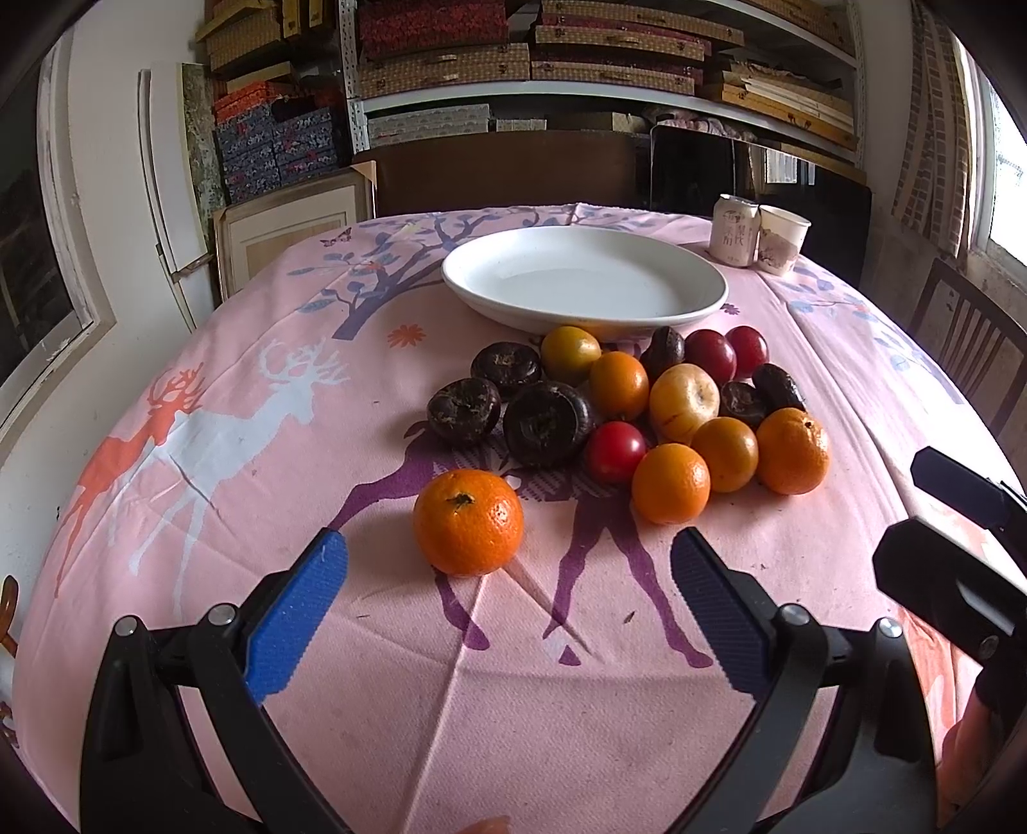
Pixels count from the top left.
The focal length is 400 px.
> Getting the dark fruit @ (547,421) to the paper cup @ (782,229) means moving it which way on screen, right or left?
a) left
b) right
b
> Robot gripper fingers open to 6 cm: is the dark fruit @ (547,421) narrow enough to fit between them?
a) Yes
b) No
a
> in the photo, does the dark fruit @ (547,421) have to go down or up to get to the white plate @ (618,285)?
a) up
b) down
a
